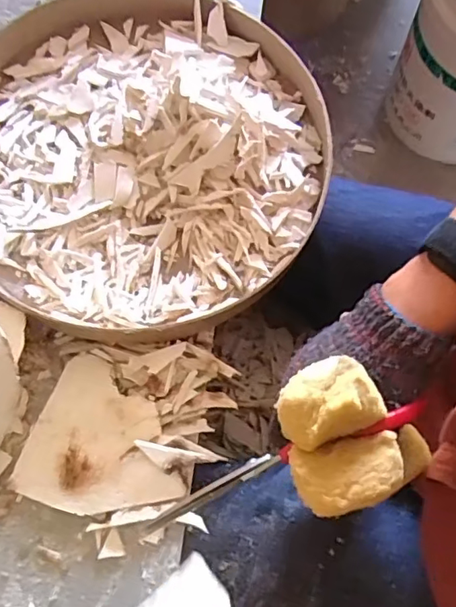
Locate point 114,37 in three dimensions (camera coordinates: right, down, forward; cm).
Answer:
(-10.2, -23.9, 47.7)

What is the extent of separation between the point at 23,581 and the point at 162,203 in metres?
0.293

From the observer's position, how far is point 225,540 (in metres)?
0.419

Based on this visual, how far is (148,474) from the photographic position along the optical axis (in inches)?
15.30

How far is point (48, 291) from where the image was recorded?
1.336 ft

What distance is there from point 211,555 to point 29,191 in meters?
0.319

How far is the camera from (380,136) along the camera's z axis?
3.326ft

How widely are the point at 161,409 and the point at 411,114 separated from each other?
761 mm

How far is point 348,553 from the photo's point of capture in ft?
1.314

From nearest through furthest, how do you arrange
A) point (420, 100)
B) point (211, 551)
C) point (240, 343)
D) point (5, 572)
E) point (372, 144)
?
point (5, 572)
point (211, 551)
point (240, 343)
point (420, 100)
point (372, 144)

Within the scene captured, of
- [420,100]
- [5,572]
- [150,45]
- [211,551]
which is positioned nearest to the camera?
[5,572]

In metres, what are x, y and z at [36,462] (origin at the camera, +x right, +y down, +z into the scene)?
(-0.137, 0.114, 0.388)

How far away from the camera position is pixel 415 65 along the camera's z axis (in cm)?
85.0

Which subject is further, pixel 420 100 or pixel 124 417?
pixel 420 100

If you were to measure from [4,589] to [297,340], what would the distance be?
0.357 meters

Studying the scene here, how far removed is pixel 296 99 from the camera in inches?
18.14

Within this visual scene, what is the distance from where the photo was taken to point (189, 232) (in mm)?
424

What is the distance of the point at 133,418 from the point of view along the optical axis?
395mm

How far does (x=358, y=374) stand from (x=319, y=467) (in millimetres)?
54

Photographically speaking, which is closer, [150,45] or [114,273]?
[114,273]

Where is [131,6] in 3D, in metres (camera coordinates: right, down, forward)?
(-0.086, -0.264, 0.471)

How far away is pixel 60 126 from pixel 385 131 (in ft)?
2.410

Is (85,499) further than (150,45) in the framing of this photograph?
No
